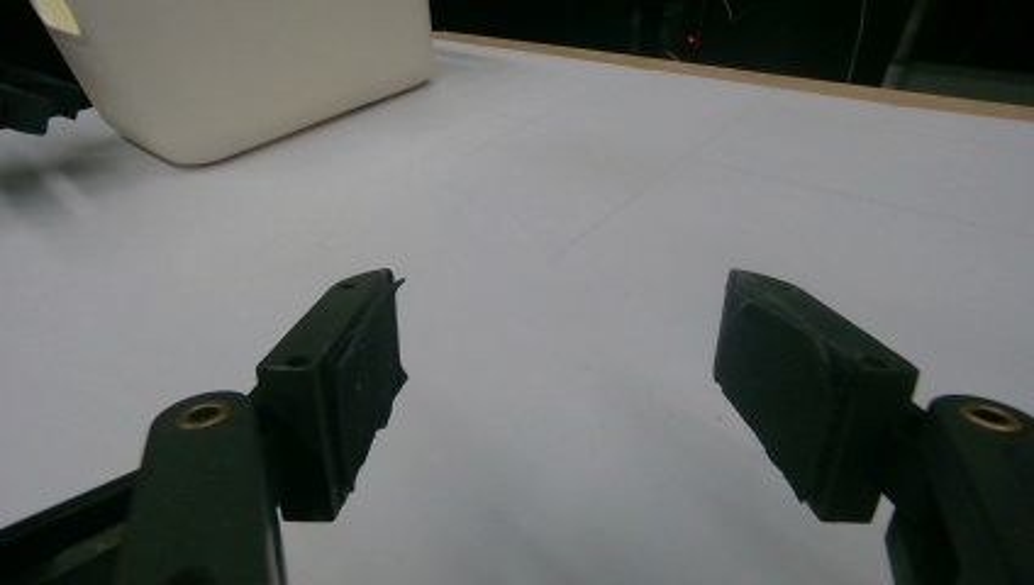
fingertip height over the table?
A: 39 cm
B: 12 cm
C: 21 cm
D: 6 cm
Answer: D
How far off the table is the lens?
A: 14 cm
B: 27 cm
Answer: A
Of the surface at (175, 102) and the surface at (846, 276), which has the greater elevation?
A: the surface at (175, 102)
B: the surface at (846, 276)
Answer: A
